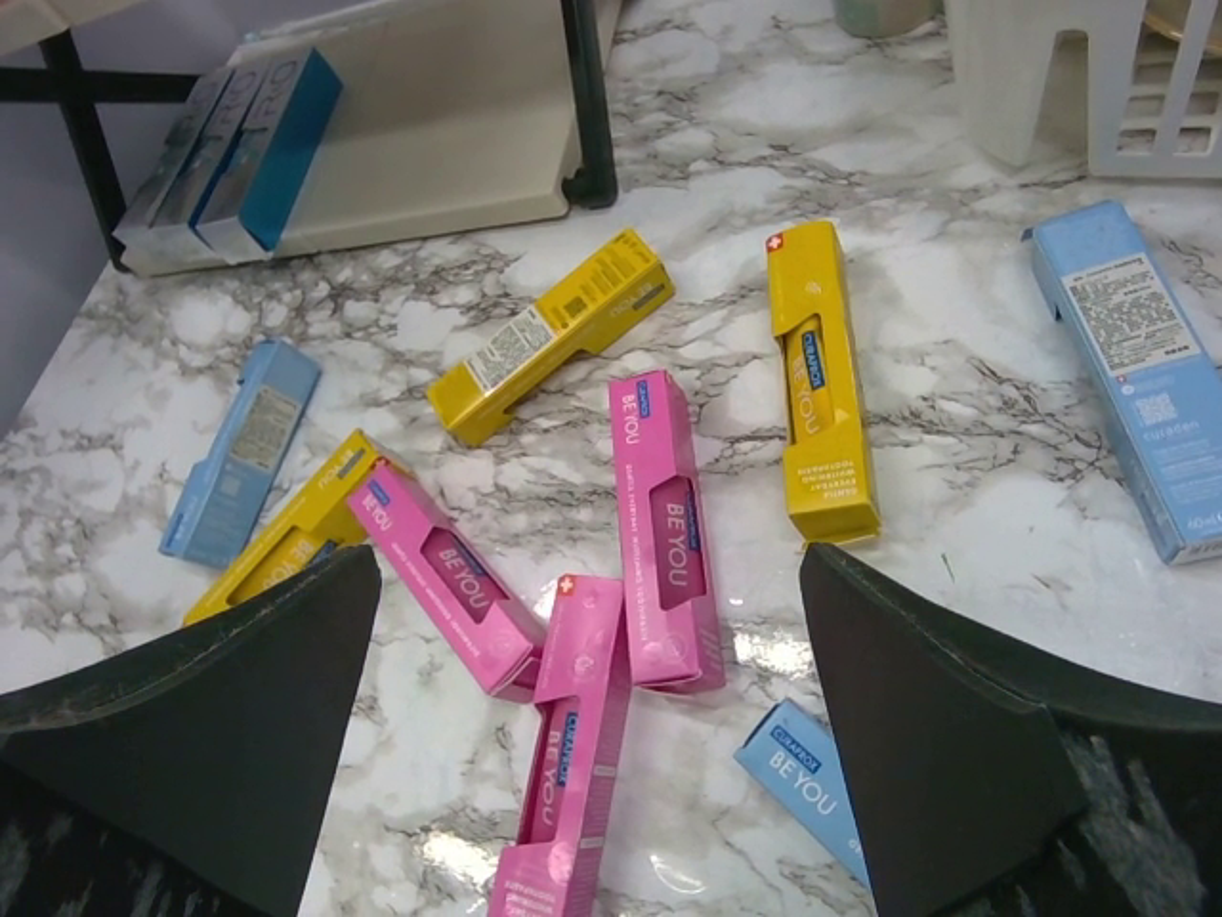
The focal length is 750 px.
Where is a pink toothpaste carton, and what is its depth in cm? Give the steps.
Pixel: (669, 581)
Opposite edges: (645, 374), (680, 693)
Span in the image = √((680 - 645)² + (693 - 374)²) = 321 px
Real span ≈ 16.1 cm
Distance from the camera = focal length · real span / span in the image = 750 · 16.1 / 321 = 37.6 cm
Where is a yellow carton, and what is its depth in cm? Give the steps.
Pixel: (621, 281)
Opposite edges: (443, 424), (656, 256)
Span in the image = √((656 - 443)² + (424 - 256)²) = 271 px
Real span ≈ 15.7 cm
Distance from the camera = focal length · real span / span in the image = 750 · 15.7 / 271 = 43.5 cm
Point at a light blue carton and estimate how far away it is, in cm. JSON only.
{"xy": [1104, 287], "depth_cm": 32.3}
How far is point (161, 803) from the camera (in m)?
0.079
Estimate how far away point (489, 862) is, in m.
0.361
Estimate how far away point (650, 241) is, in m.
0.481
